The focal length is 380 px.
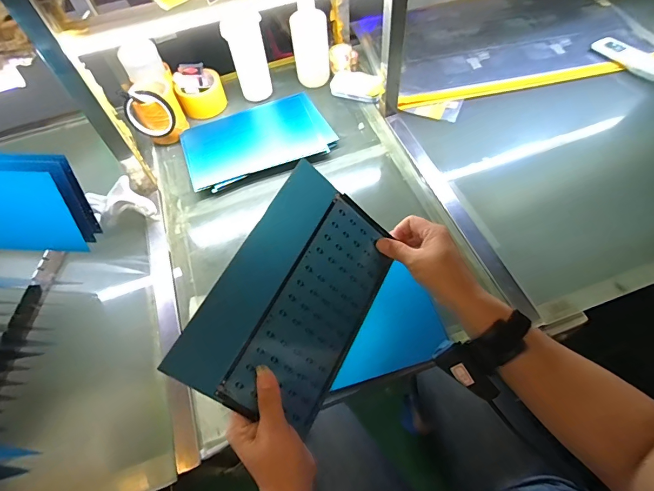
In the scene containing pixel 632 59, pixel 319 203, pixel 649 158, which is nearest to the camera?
pixel 319 203

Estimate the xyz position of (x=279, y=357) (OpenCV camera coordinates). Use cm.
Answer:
(-4.8, 11.4, 38.9)

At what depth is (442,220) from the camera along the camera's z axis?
0.66 meters

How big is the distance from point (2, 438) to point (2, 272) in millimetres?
302

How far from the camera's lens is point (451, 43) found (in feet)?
3.06

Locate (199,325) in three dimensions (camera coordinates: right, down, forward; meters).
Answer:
(-0.118, 0.074, 0.354)

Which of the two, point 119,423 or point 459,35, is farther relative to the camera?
point 459,35

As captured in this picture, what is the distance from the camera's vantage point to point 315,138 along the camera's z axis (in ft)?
2.51

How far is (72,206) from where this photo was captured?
0.59 metres

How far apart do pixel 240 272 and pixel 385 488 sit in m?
0.44

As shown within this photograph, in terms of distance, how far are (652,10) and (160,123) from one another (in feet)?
4.53

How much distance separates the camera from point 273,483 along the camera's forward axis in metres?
0.34

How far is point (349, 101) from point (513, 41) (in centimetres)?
43.3

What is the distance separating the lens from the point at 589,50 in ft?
3.00

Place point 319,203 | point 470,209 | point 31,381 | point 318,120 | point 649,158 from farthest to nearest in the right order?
1. point 649,158
2. point 318,120
3. point 470,209
4. point 31,381
5. point 319,203

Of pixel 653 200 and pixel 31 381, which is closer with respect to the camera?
pixel 31 381

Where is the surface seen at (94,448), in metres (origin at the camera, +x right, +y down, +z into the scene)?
(-0.332, 0.289, 0.546)

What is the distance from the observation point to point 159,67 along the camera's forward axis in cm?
77.5

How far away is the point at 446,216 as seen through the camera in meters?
0.66

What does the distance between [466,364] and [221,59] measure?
0.74 meters

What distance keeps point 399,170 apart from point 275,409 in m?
0.51

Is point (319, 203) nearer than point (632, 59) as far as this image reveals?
Yes

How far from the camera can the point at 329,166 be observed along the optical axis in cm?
76.2
